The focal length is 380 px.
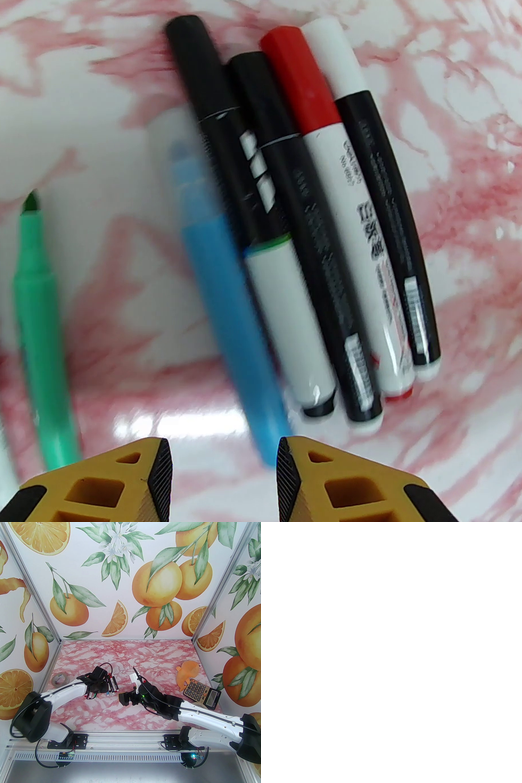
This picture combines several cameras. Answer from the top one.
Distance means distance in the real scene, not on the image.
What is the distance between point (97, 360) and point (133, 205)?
5.4cm

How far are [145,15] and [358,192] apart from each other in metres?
0.099

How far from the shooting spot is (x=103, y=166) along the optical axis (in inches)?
4.51

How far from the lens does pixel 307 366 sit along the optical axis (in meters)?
0.123

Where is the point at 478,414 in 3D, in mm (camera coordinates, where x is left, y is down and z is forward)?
(-122, 83, 172)

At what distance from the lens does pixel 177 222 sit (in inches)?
4.82

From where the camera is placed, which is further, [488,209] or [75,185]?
[488,209]

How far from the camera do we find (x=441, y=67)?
147 mm

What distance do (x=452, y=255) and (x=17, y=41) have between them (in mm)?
197

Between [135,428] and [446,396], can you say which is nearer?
[135,428]

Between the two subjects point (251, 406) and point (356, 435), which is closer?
point (251, 406)

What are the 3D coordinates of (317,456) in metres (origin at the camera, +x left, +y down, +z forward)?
(-0.014, 0.044, 0.079)

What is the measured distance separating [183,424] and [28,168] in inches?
4.16

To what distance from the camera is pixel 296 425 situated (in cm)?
14.1

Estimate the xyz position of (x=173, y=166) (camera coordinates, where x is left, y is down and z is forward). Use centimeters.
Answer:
(2.6, -2.8, 11.1)

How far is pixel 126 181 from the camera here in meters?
0.117

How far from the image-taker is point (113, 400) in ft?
0.398

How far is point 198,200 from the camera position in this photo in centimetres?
11.2

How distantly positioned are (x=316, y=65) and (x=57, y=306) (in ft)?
0.392

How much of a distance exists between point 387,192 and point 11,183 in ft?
0.420

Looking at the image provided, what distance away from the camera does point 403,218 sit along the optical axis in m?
0.128
